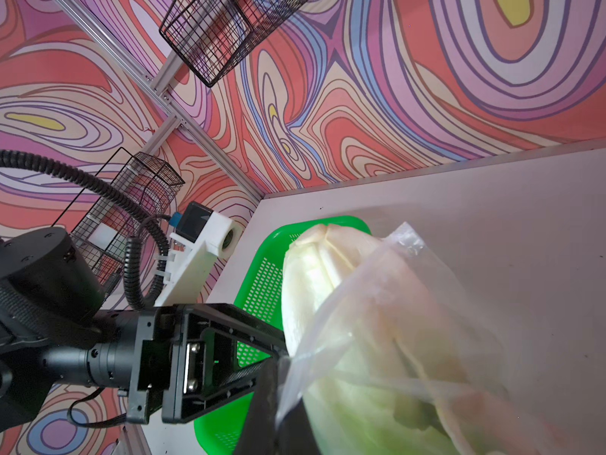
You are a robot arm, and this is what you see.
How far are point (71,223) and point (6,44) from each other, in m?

0.397 metres.

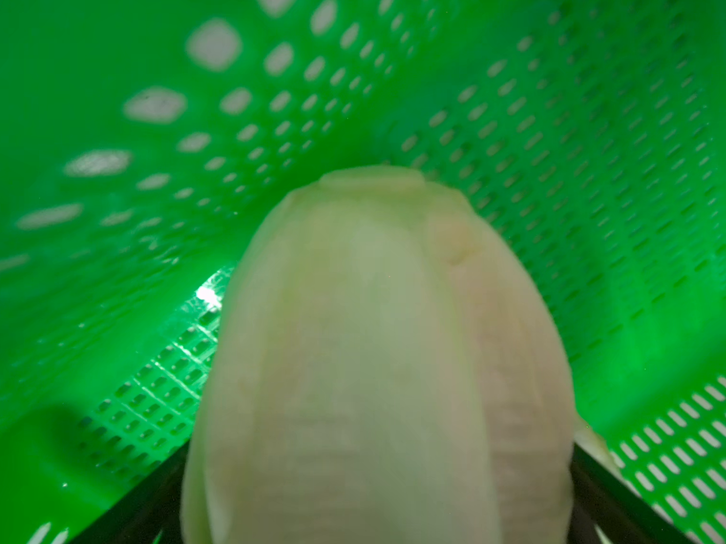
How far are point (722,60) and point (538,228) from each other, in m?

0.079 metres.

